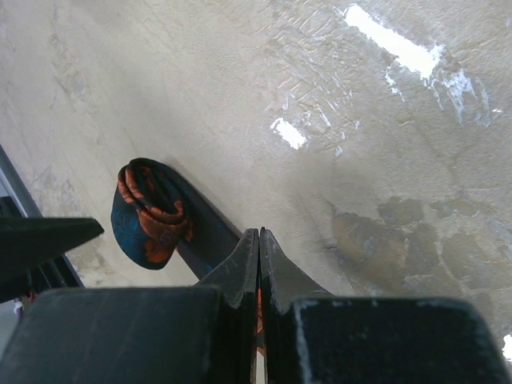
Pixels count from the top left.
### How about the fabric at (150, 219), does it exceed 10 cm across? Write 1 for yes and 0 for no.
0

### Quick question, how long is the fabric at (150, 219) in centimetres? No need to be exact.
7 cm

